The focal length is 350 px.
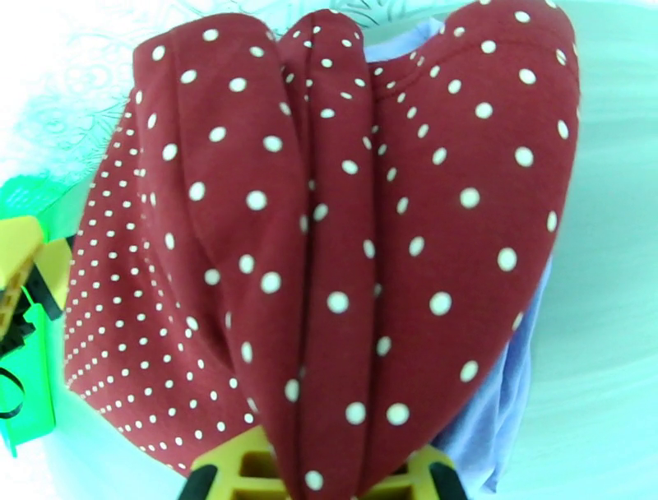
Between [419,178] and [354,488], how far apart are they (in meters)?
0.066

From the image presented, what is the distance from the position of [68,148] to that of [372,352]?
0.379m

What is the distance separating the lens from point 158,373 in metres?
0.134

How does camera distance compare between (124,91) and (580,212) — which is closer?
(580,212)

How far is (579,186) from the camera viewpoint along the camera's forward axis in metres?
0.111

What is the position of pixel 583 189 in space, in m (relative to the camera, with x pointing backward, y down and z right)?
(-0.110, -0.027, 0.107)

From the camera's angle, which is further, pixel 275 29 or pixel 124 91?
pixel 124 91

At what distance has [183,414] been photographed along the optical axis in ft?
0.415

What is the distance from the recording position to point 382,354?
64 millimetres

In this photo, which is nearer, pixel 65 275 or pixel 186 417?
pixel 186 417

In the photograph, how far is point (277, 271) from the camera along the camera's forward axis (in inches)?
2.59

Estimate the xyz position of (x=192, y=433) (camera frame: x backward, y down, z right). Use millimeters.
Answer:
(-123, 75, -57)

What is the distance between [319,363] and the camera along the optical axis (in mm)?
61

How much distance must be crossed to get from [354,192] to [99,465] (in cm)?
39.9

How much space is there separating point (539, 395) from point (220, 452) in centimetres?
11.9

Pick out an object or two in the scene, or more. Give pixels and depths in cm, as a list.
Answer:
- red garment [329, 247]: 6.9 cm
- lavender T-shirt [493, 411]: 10.4 cm

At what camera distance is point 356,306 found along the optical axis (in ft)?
0.215

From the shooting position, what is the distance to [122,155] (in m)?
0.162
